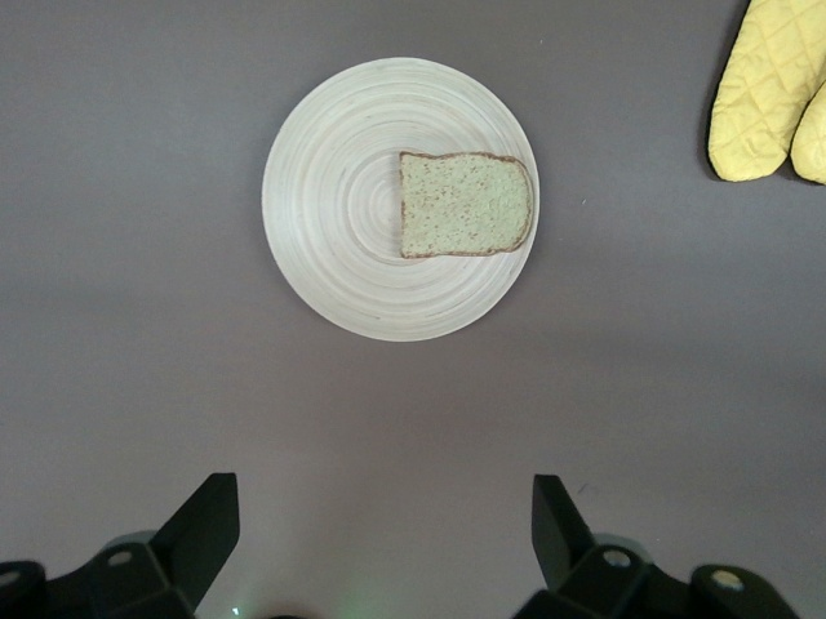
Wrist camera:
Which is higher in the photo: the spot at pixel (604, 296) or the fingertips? The spot at pixel (604, 296).
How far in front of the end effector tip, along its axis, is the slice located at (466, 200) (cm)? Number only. 39.5
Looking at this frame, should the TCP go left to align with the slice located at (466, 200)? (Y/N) N.
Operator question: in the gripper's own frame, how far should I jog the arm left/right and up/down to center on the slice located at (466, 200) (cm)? right 6.3, up 15.3
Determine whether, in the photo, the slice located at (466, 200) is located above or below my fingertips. Above.
